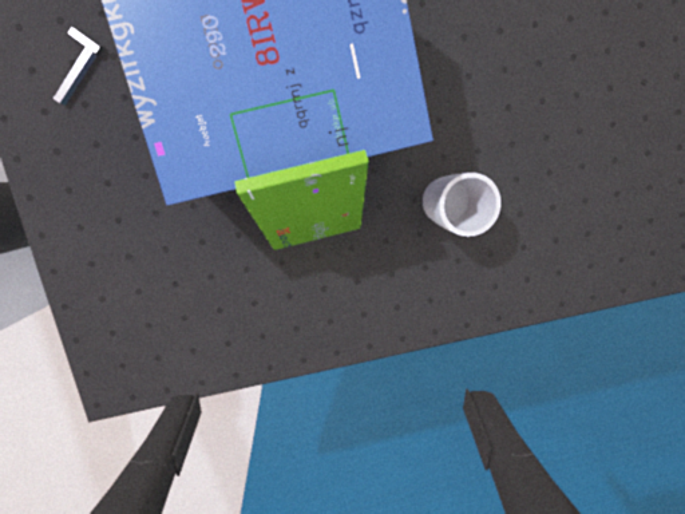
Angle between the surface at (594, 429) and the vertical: 0 degrees
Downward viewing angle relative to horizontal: 78 degrees
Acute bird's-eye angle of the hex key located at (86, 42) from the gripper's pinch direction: 54 degrees
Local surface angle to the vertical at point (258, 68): 90 degrees
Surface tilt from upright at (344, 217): 24 degrees
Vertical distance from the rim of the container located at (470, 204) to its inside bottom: 0.040m
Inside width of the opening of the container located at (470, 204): 0.032m
